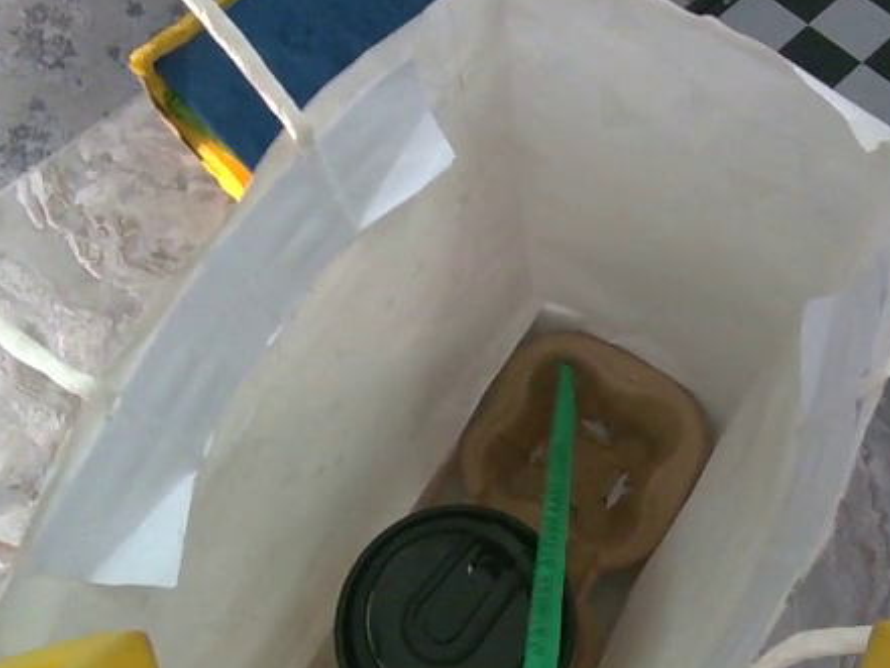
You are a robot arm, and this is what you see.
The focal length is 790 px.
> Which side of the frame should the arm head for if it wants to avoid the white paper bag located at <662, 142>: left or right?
left
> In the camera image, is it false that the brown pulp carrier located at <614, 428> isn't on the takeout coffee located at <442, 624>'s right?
yes
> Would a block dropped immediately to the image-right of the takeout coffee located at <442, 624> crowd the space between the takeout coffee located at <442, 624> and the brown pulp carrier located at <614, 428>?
yes
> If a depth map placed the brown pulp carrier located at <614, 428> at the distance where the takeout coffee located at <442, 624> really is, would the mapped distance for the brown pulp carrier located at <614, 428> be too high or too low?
too low
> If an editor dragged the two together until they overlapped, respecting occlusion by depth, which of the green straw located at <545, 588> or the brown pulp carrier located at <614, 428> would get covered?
the brown pulp carrier
